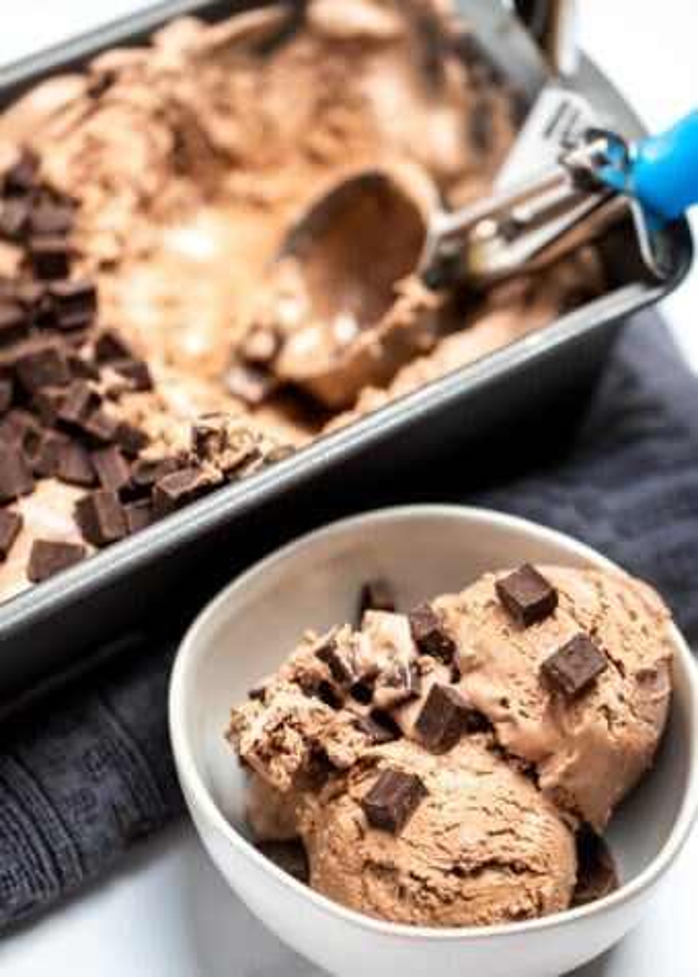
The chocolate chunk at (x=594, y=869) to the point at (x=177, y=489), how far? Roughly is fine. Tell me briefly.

Looks like 121 mm.

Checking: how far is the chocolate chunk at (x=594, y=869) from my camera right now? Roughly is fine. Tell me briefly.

About 541 mm.

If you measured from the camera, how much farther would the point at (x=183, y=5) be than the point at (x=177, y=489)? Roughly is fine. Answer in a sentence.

My estimate is 90 mm.

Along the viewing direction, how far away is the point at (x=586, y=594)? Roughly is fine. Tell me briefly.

Estimated at 541 mm.

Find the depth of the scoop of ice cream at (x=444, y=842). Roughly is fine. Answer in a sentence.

The scoop of ice cream at (x=444, y=842) sits about 517 mm away.

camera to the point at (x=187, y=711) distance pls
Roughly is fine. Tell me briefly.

About 550 mm.

